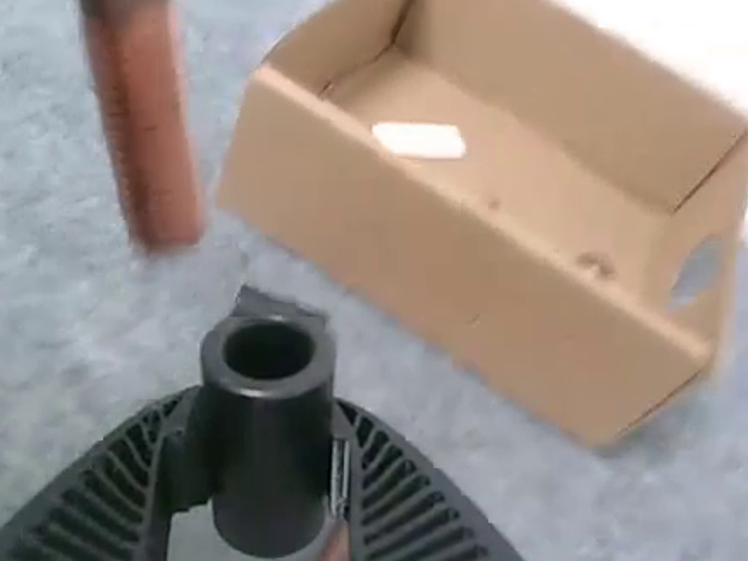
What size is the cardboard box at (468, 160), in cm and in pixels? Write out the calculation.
True span ≈ 19.7 cm
Opposite edges: (277, 46), (726, 315)
Apparent span = sqrt((726 - 277)^2 + (315 - 46)^2) = 523 px
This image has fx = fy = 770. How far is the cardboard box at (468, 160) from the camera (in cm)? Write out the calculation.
Distance = focal length * true span / apparent span = 770 * 19.7 / 523 = 29.0 cm
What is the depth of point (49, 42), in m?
0.36
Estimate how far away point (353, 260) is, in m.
0.31
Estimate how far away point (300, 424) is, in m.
0.11
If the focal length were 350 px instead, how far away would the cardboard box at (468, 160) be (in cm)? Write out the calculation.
Distance = focal length * true span / apparent span = 350 * 19.7 / 523 = 13.2 cm
